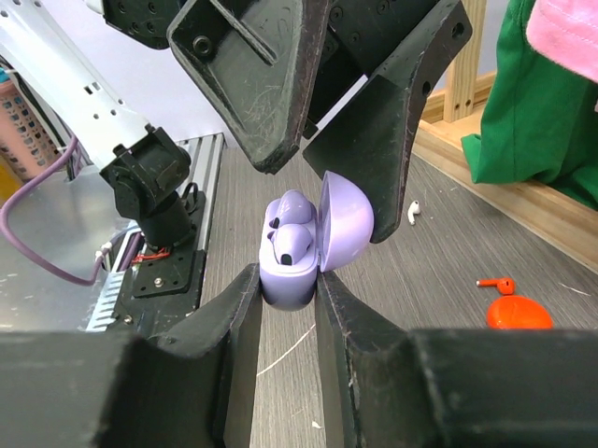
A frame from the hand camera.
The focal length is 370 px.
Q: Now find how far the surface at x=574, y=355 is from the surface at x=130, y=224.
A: Approximately 23.1 inches.
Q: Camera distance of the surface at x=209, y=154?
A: Approximately 26.7 inches.
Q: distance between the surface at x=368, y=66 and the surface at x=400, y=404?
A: Approximately 6.5 inches.
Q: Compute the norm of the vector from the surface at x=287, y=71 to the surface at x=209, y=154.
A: Approximately 23.6 inches.
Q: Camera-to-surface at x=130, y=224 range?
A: Approximately 21.7 inches.
